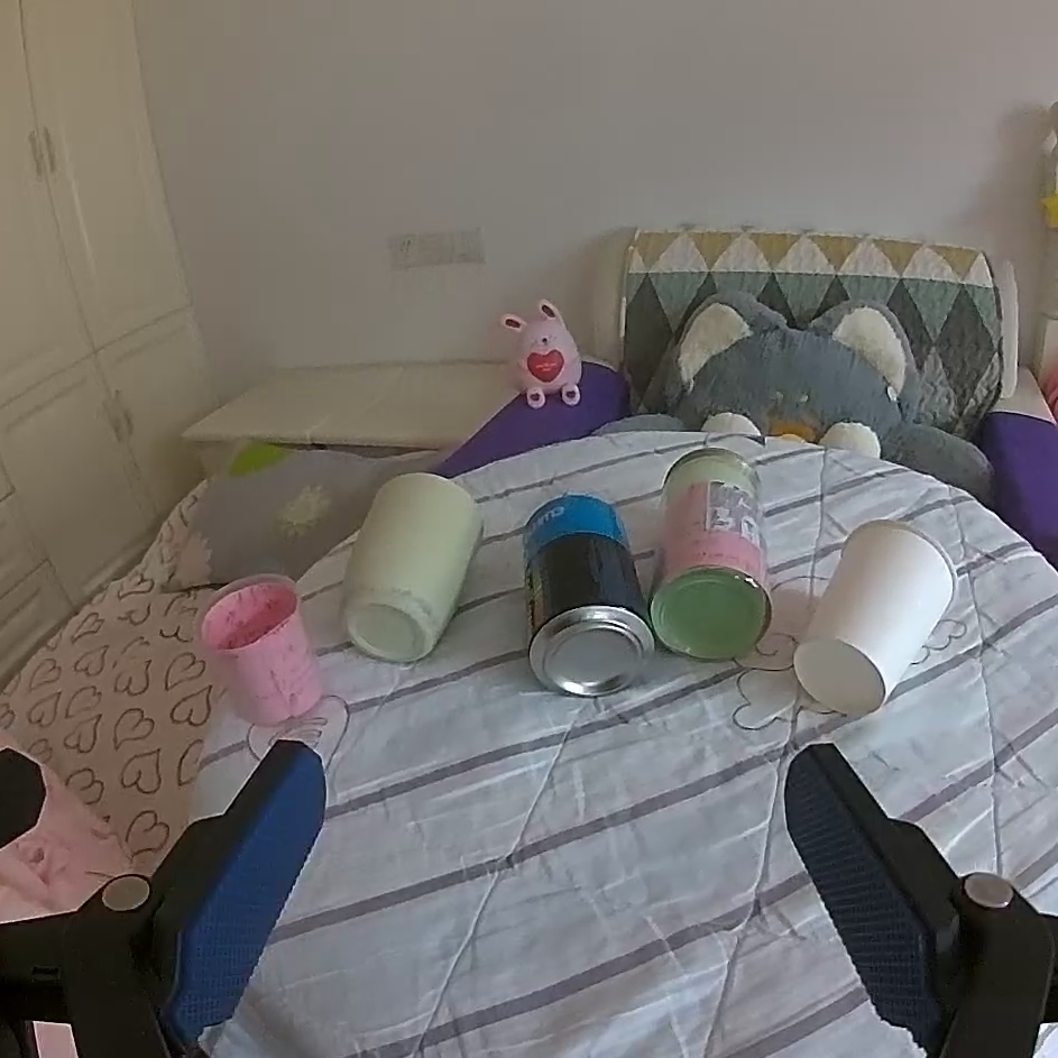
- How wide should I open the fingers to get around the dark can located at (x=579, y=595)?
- 6.1 centimetres
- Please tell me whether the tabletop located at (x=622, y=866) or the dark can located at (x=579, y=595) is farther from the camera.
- the dark can
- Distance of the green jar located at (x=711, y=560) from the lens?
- 35.4 centimetres
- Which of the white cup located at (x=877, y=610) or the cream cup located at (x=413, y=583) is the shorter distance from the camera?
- the white cup
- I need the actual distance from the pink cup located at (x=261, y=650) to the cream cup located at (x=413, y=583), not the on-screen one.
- 9.4 centimetres
